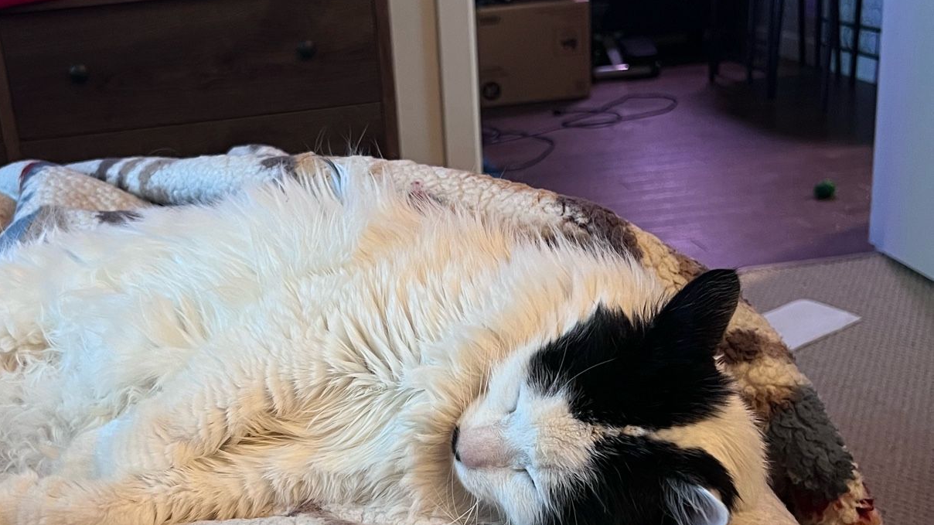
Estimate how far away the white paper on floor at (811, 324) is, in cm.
242.8
